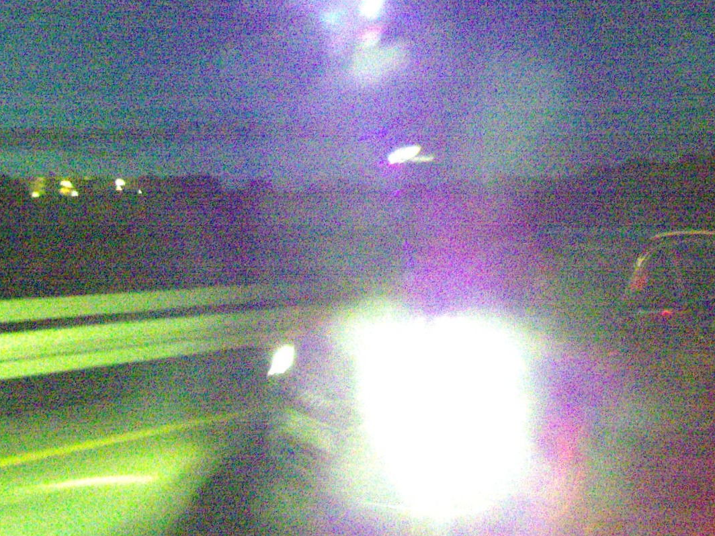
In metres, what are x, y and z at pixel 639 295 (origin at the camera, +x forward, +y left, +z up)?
(4.77, -2.07, -0.20)

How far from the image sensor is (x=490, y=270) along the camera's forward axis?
5.04 meters

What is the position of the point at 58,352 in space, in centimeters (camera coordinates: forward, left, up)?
(5096, 2173, -585)

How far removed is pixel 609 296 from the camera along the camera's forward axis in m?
4.68

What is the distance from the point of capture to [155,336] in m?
50.6

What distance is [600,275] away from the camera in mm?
5839

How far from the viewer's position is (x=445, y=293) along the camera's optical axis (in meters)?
4.68

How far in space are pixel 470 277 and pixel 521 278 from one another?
1.27 ft

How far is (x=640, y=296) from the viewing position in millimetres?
4317

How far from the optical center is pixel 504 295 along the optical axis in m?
4.50

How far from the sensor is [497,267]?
16.8 ft

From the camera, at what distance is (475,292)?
4583 mm

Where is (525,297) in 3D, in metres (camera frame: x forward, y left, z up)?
(5.38, -1.38, -0.23)
